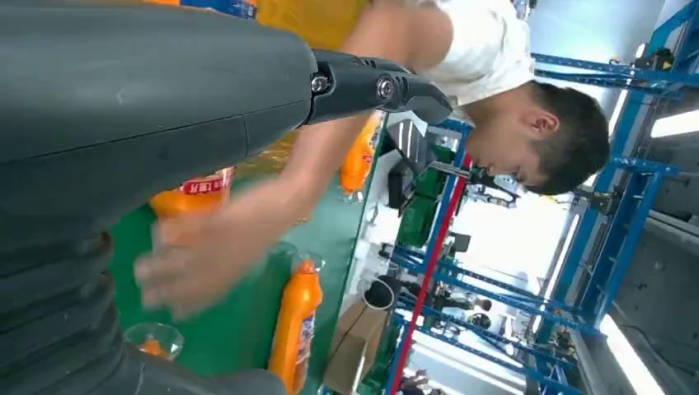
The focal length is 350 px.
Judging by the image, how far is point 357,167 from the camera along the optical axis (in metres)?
0.698

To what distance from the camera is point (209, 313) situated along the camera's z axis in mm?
492
